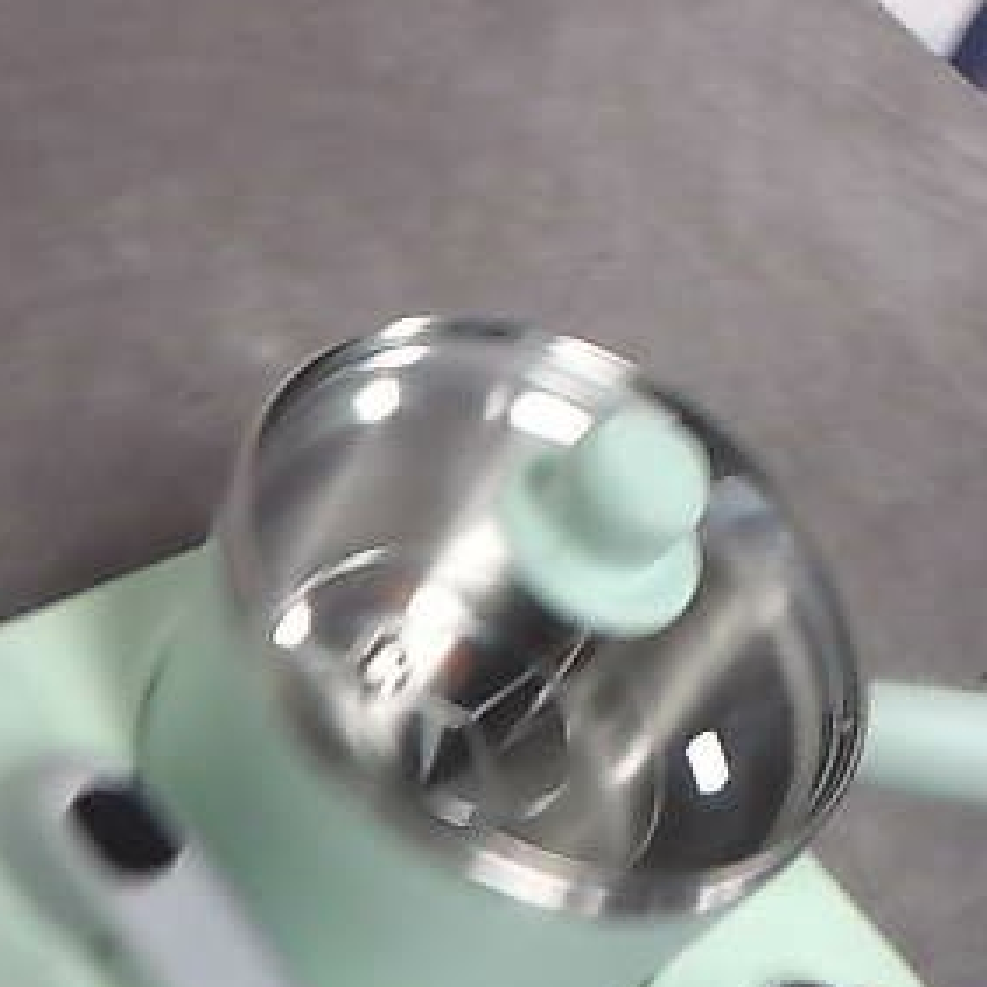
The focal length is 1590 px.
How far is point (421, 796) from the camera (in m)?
0.318
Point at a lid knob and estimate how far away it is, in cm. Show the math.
Location: (596, 512)
Endpoints: (527, 585), (708, 479)
Size in pixels = √((708 − 527)² + (585 − 479)²) = 210 px
Physical size ≈ 4.4 cm
Depth = focal length × physical size / size in pixels = 1590 × 4.4 / 210 = 33.3 cm
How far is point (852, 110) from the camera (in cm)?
87.4
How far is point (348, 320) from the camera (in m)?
0.613
